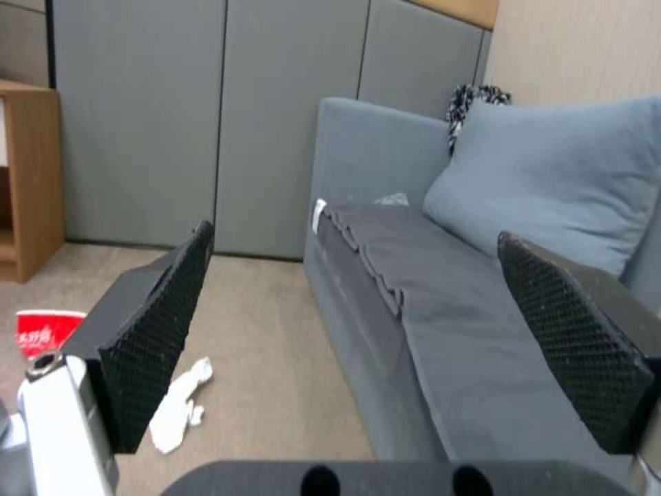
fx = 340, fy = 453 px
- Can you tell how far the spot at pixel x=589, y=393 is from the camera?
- Around 8 centimeters.
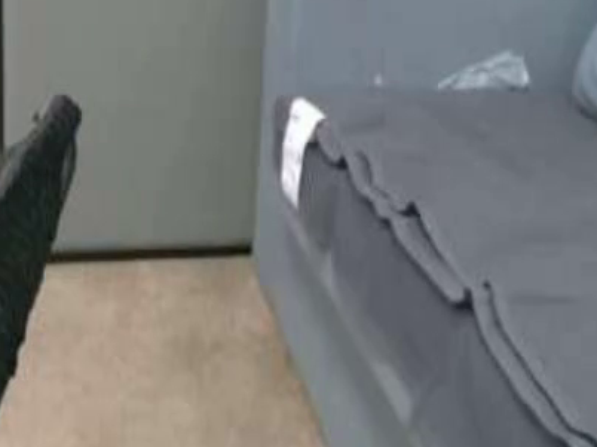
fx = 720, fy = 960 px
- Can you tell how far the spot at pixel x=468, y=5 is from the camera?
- Around 104 centimeters.
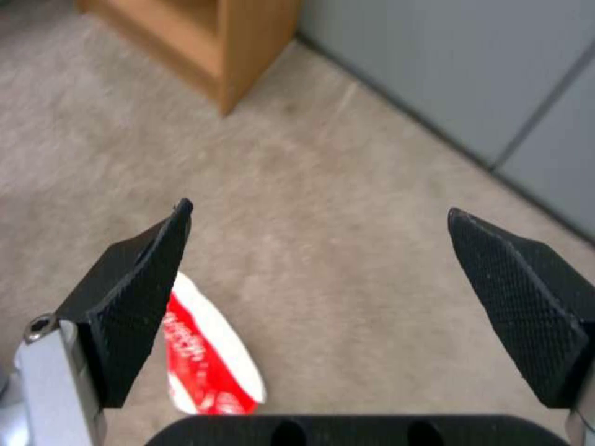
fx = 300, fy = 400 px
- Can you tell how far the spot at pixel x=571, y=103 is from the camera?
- Around 56 centimeters.
